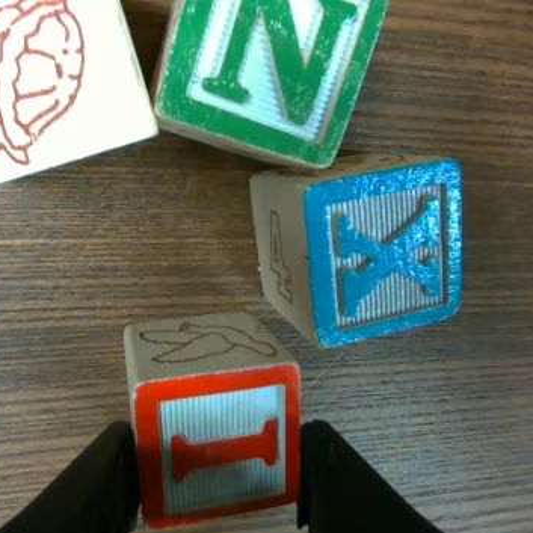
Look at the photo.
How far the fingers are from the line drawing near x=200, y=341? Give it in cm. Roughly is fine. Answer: ~2 cm
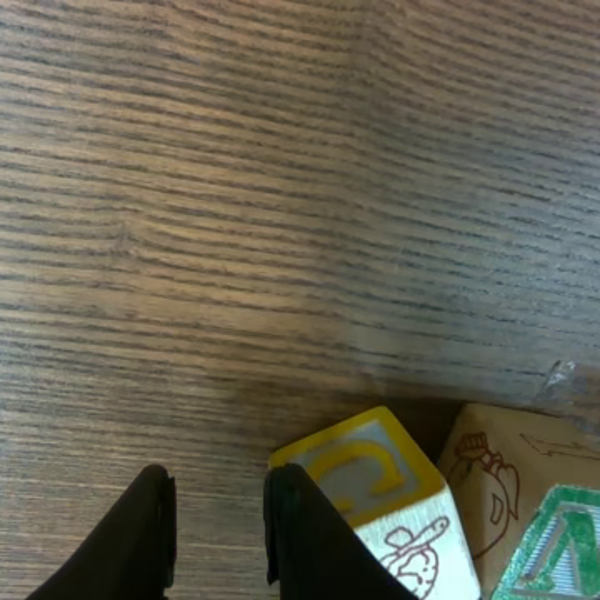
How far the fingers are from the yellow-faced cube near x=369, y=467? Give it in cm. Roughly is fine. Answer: ~3 cm
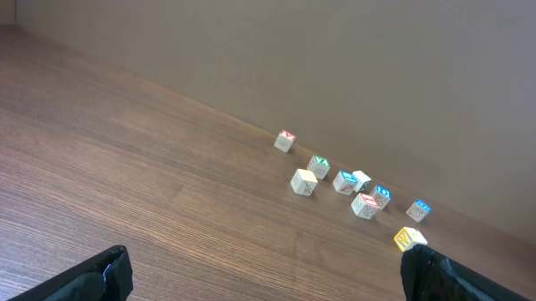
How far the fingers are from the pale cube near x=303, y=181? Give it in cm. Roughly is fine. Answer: ~37 cm
